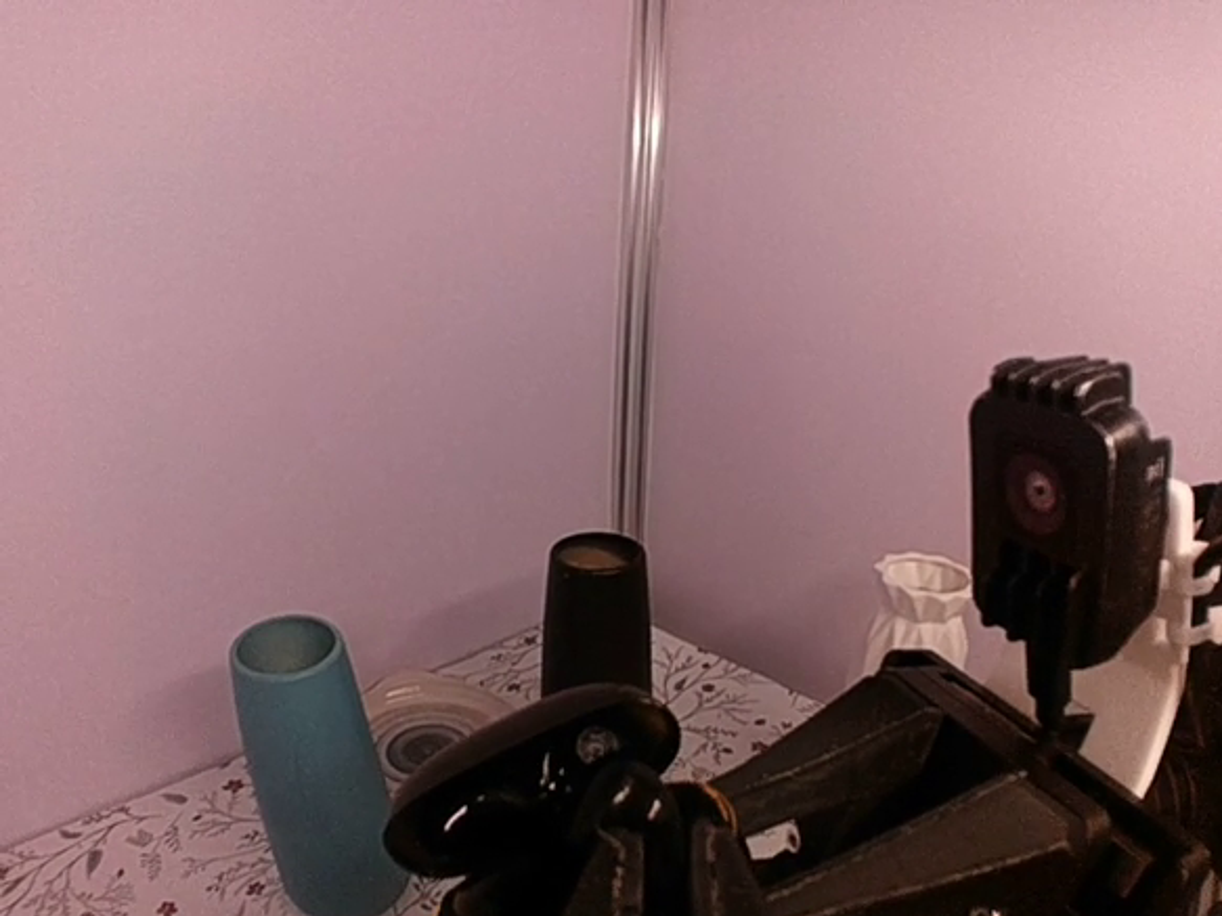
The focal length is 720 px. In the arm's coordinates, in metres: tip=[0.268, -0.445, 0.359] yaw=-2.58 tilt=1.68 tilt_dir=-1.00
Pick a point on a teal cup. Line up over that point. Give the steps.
Teal cup: pixel (315, 766)
Spot straight below the gripper: (663, 882)
Offset right in the image ≈ -0.187 m
Offset up in the image ≈ 0.218 m
Image right, in the arm's axes = (cos(yaw), sin(yaw)) = (cos(-2.58), sin(-2.58)) = (-0.846, -0.533)
Image up, in the arm's axes = (-sin(yaw), cos(yaw)) = (0.533, -0.846)
Move = offset right × image right + offset up × image up = -0.187 × (-0.846, -0.533) + 0.218 × (0.533, -0.846) = (0.274, -0.085) m
Goal = tip + move = (0.268, -0.445) + (0.274, -0.085) = (0.542, -0.530) m
Distance to move = √(0.274² + (-0.085)²) = 0.287 m
Lined up before moving (within 0.02 m)? 0.287 ≥ 0.02, so no
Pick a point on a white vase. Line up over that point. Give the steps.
White vase: pixel (925, 587)
Spot straight below the gripper: (663, 882)
Offset right in the image ≈ 0.191 m
Offset up in the image ≈ 0.356 m
Image right, in the arm's axes = (cos(yaw), sin(yaw)) = (cos(-2.58), sin(-2.58)) = (-0.846, -0.533)
Image up, in the arm's axes = (-sin(yaw), cos(yaw)) = (0.533, -0.846)
Move = offset right × image right + offset up × image up = 0.191 × (-0.846, -0.533) + 0.356 × (0.533, -0.846) = (0.028, -0.403) m
Goal = tip + move = (0.268, -0.445) + (0.028, -0.403) = (0.296, -0.848) m
Distance to move = √(0.028² + (-0.403)²) = 0.404 m
Lined up before moving (within 0.02 m)? 0.404 ≥ 0.02, so no
